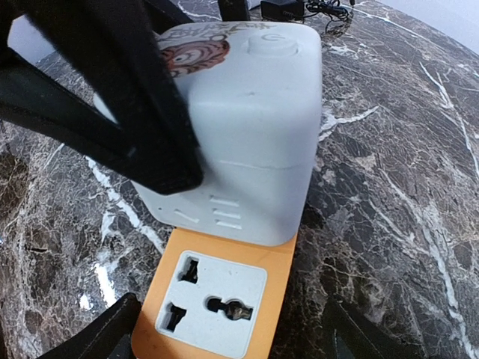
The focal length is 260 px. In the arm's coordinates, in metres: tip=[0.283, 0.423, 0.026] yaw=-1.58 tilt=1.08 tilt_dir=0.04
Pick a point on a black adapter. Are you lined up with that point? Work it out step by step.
Black adapter: at (275, 10)
Going straight down, the gripper lands at: (233, 310)
Offset right in the image ≈ 0.055 m
Offset up in the image ≈ 0.315 m
Image right, in the arm's axes = (cos(yaw), sin(yaw)) = (cos(-1.58), sin(-1.58)) = (-0.009, -1.000)
Image up, in the arm's axes = (-sin(yaw), cos(yaw)) = (1.000, -0.009)
Move = offset right × image right + offset up × image up = 0.055 × (-0.009, -1.000) + 0.315 × (1.000, -0.009) = (0.315, -0.058) m
New position = tip + move = (0.283, 0.423) + (0.315, -0.058) = (0.598, 0.365) m
Distance to move = √(0.315² + (-0.058)²) = 0.320 m
Lined up (within 0.02 m)? 0.320 ≥ 0.02, so no
